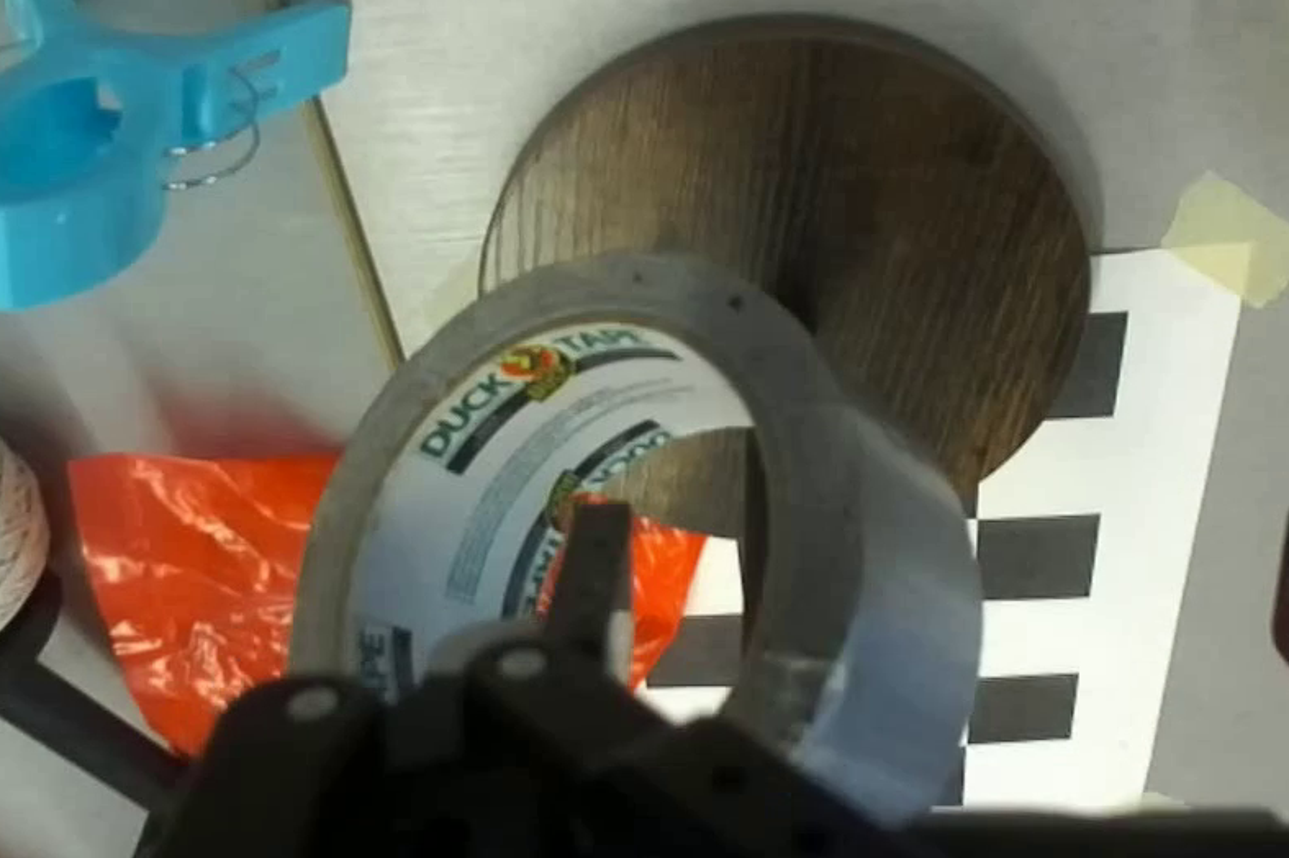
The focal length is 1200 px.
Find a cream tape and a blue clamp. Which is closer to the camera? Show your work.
Cream tape: at (1240, 244), depth ≈ 33.5 cm
Blue clamp: at (76, 126), depth ≈ 24.0 cm
Depths: 24.0 < 33.5
Closer to the camera: blue clamp
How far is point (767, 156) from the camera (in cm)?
31.0
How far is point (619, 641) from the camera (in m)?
0.139
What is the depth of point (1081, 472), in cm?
38.9
